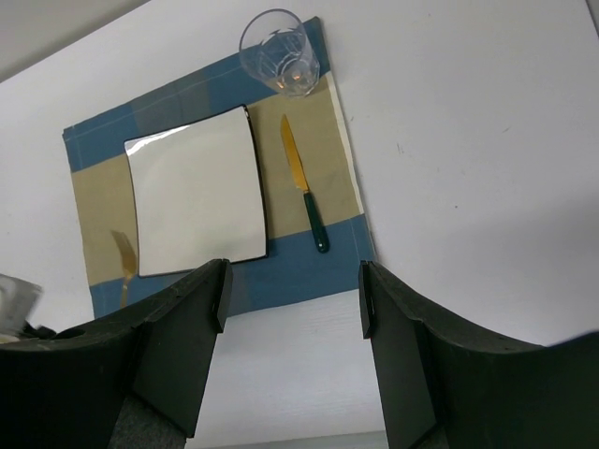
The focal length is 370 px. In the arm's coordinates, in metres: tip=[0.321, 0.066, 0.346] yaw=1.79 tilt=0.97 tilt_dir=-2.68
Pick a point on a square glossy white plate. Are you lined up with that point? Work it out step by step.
Square glossy white plate: pixel (197, 196)
Where the gripper would land, going straight down: (392, 252)
Gap right in the picture ≈ -0.276 m
Gap up in the picture ≈ 0.078 m
Picture right, in the arm's axes = (cos(yaw), sin(yaw)) = (cos(1.79), sin(1.79)) = (-0.217, 0.976)
Picture up, in the arm's axes = (-sin(yaw), cos(yaw)) = (-0.976, -0.217)
Move = gap right × picture right + gap up × picture up = -0.276 × (-0.217, 0.976) + 0.078 × (-0.976, -0.217) = (-0.016, -0.286) m
New position = tip + move = (0.321, 0.066) + (-0.016, -0.286) = (0.305, -0.220) m
Length of the move = √((-0.016)² + (-0.286)²) = 0.286 m
Lined up (within 0.02 m)? 0.286 ≥ 0.02, so no
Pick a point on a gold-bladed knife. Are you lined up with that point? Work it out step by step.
Gold-bladed knife: pixel (308, 196)
Where the gripper would land, going straight down: (392, 252)
Gap right in the picture ≈ -0.107 m
Gap up in the picture ≈ 0.072 m
Picture right, in the arm's axes = (cos(yaw), sin(yaw)) = (cos(1.79), sin(1.79)) = (-0.217, 0.976)
Picture up, in the arm's axes = (-sin(yaw), cos(yaw)) = (-0.976, -0.217)
Move = gap right × picture right + gap up × picture up = -0.107 × (-0.217, 0.976) + 0.072 × (-0.976, -0.217) = (-0.047, -0.120) m
New position = tip + move = (0.321, 0.066) + (-0.047, -0.120) = (0.274, -0.054) m
Length of the move = √((-0.047)² + (-0.120)²) = 0.129 m
Lined up (within 0.02 m)? 0.129 ≥ 0.02, so no
